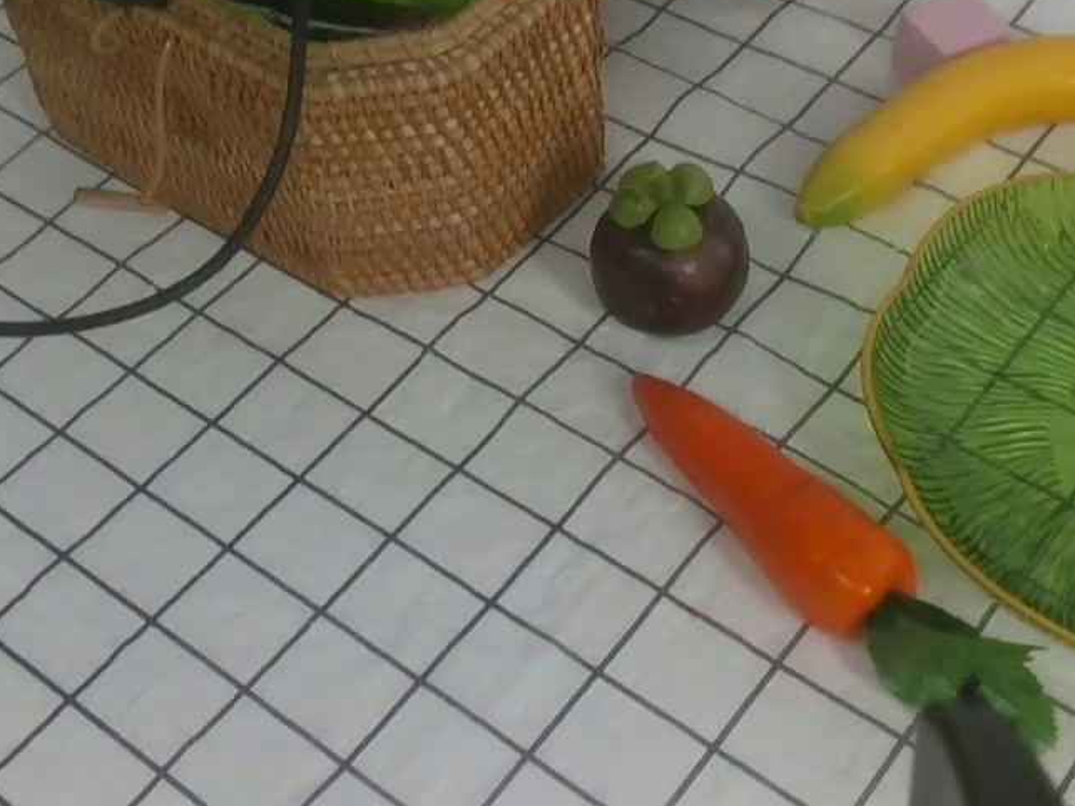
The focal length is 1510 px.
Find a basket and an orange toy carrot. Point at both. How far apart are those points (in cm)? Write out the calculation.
Basket: at (452, 114), depth ≈ 57.3 cm
Orange toy carrot: at (830, 557), depth ≈ 50.9 cm
Offset across the image ≈ 20.7 cm
Depth offset = 57.3 − 50.9 = 6.4 cm
Total distance = √(offset across the image² + depth offset²) = √(20.7² + 6.4²) = 21.7 cm
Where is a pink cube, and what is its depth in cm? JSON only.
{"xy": [950, 22], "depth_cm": 67.8}
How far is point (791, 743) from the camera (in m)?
0.507
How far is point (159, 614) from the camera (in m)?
0.559
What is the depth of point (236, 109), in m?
0.593
